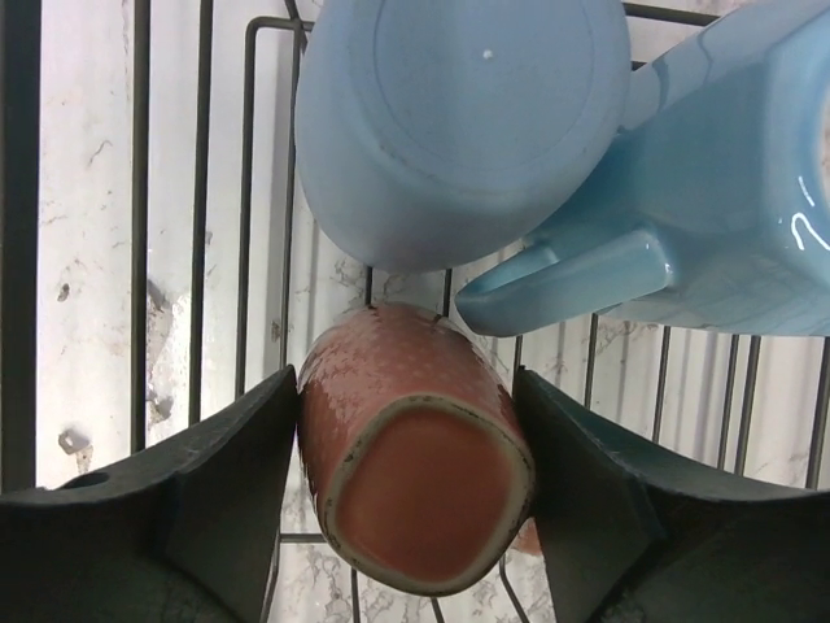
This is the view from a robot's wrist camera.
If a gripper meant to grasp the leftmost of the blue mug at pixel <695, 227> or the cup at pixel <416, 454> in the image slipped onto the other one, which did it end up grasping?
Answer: the blue mug
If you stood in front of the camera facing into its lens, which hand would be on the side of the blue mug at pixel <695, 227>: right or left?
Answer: left
